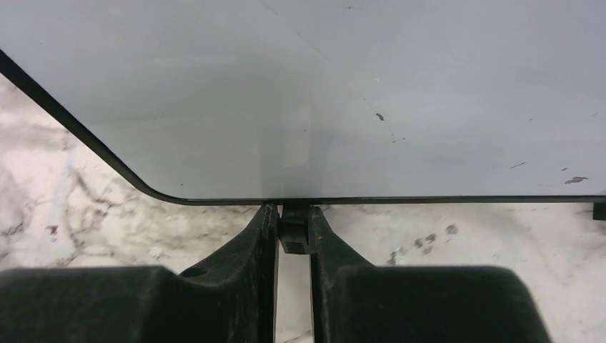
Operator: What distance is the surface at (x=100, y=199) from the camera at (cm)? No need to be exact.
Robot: 17 cm
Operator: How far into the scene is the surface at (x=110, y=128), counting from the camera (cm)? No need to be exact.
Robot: 10 cm
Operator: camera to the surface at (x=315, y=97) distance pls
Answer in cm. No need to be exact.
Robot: 8 cm
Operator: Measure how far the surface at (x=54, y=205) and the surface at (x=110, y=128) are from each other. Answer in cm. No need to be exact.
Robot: 12 cm
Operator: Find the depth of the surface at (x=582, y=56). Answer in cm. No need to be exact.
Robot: 7 cm
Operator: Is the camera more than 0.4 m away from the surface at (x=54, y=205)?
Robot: nope
